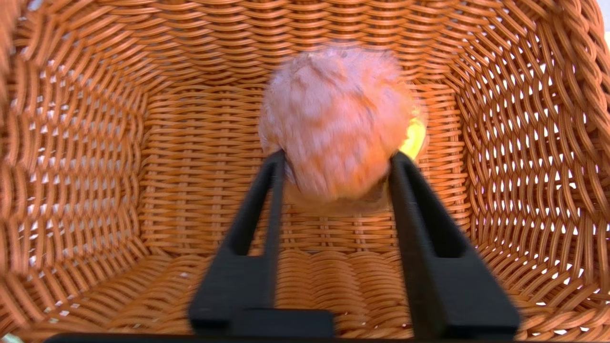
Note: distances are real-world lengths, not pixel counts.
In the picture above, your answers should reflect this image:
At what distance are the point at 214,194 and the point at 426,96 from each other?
6.58 inches

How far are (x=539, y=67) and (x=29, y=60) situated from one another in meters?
0.27

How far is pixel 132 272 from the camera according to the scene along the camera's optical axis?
18.6 centimetres

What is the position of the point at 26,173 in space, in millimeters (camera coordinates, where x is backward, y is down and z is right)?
(-153, 0, -140)

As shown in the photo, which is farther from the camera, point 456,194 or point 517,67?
point 456,194

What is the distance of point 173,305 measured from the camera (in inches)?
6.08

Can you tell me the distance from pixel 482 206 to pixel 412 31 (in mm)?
121

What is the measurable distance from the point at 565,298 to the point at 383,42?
6.61 inches

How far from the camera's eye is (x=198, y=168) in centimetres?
21.7

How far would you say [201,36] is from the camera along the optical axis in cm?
19.2

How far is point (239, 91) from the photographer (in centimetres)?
22.9

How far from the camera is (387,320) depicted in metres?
0.14

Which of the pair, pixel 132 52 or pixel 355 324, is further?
pixel 132 52

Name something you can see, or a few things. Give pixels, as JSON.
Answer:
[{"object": "pinkish-tan bun", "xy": [333, 124]}]

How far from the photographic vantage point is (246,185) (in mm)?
215

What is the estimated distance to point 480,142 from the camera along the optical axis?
0.21 m

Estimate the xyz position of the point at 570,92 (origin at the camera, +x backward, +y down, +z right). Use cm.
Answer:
(-15.3, -4.1, 13.1)

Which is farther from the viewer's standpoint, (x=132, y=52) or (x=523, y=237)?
(x=132, y=52)
